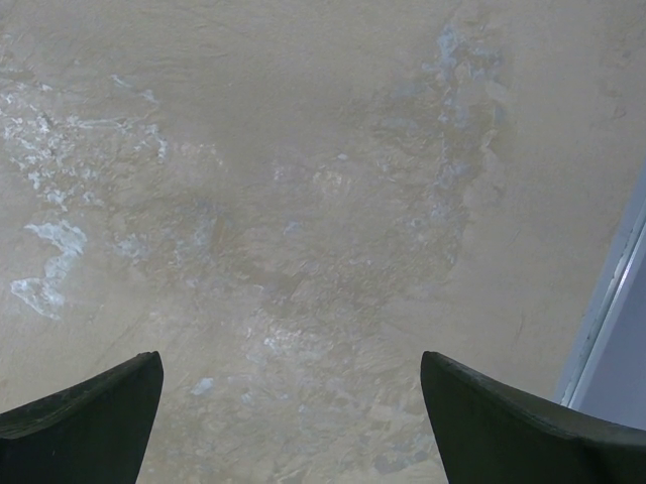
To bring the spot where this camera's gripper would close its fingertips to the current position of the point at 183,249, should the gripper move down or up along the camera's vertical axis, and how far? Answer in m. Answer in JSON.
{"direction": "up", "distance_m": 0.033}

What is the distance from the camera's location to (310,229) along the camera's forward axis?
270 millimetres

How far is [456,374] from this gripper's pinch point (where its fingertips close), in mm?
54

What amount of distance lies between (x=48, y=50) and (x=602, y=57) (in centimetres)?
32.5

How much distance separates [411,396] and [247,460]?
0.12m

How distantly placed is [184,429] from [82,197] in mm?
161

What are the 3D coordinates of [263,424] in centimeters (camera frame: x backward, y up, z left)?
(-29.1, -12.3, 4.0)

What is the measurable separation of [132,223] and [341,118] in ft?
0.45

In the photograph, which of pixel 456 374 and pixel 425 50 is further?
pixel 425 50

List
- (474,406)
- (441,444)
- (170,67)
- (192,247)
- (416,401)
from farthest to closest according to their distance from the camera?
(416,401) → (192,247) → (170,67) → (441,444) → (474,406)

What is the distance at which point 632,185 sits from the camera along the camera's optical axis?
30.4cm

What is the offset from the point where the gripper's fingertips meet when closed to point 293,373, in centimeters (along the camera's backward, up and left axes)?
(-14.2, -4.9, 0.9)

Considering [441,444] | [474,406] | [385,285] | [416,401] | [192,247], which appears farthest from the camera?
[416,401]

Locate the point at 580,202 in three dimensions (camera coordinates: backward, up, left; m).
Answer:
(-0.300, 0.026, -0.170)

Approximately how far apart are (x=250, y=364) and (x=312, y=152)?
140 mm

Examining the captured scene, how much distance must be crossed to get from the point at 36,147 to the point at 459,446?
0.822 feet

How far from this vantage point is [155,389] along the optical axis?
13.1 centimetres

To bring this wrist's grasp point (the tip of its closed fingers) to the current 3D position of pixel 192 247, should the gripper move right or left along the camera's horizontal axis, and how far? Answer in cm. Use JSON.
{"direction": "left", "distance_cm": 6.8}

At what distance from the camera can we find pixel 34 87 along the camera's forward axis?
227mm

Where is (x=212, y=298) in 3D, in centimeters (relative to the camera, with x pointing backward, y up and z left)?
(-26.8, -3.5, 6.9)

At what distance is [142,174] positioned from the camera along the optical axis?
0.25 meters

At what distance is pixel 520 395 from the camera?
10.4 centimetres

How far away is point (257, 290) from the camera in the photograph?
0.892 feet

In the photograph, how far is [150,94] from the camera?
23.8cm

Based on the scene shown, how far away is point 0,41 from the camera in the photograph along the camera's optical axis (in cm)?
21.9

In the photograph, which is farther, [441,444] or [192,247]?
[192,247]

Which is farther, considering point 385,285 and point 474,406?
point 385,285
